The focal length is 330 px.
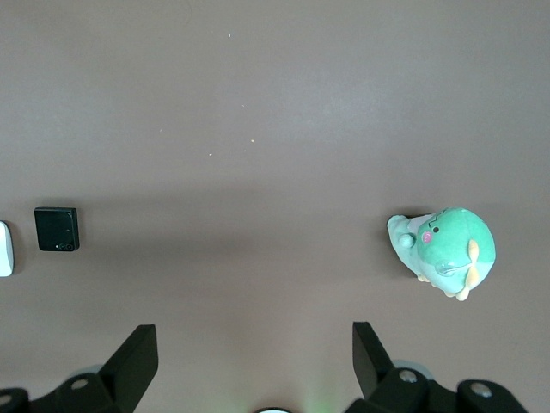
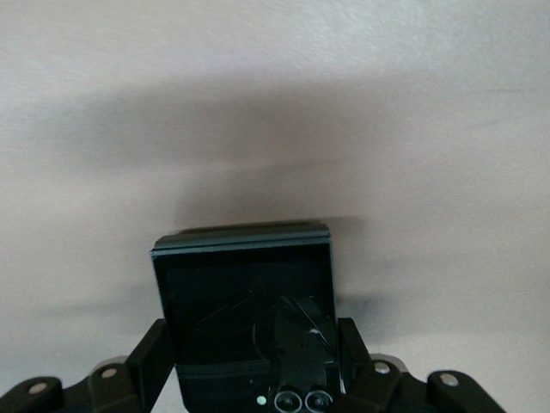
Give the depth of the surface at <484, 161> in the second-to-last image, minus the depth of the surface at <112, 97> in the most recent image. 469 millimeters
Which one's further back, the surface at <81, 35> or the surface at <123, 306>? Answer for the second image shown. The surface at <123, 306>
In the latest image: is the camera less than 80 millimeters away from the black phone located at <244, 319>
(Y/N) N
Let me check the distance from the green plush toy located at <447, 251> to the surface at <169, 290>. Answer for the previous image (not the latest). 505 millimeters
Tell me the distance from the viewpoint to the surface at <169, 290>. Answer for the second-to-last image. 662 millimeters
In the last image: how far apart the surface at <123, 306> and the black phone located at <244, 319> 74 millimeters
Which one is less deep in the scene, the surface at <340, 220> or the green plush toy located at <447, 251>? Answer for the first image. The green plush toy located at <447, 251>
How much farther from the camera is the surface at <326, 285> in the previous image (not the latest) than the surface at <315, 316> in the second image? 520 millimeters
